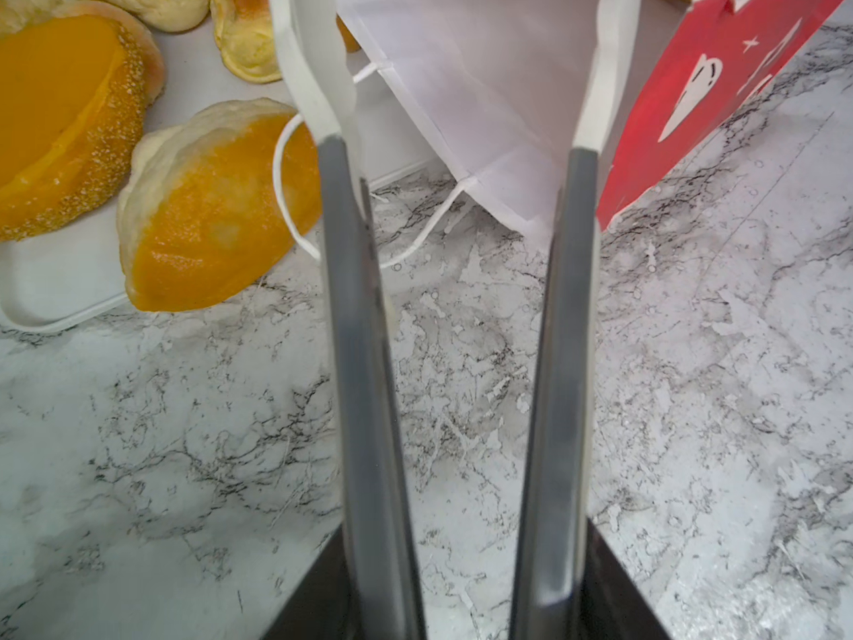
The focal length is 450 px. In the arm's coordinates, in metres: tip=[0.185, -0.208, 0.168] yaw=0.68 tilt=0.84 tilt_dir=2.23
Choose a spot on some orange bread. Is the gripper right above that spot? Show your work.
Orange bread: at (2, 154)
Going straight down, the gripper lands at: (453, 491)
Offset right in the picture ≈ -0.249 m
Offset up in the picture ≈ 0.163 m
Picture right, in the arm's axes = (cos(yaw), sin(yaw)) = (cos(0.68), sin(0.68)) = (0.778, 0.629)
Picture up, in the arm's axes = (-sin(yaw), cos(yaw)) = (-0.629, 0.778)
Move = offset right × picture right + offset up × picture up = -0.249 × (0.778, 0.629) + 0.163 × (-0.629, 0.778) = (-0.296, -0.030) m
New position = tip + move = (0.185, -0.208) + (-0.296, -0.030) = (-0.111, -0.238) m
Length of the move = √((-0.296)² + (-0.030)²) = 0.298 m
Lined up (within 0.02 m)? 0.298 ≥ 0.02, so no
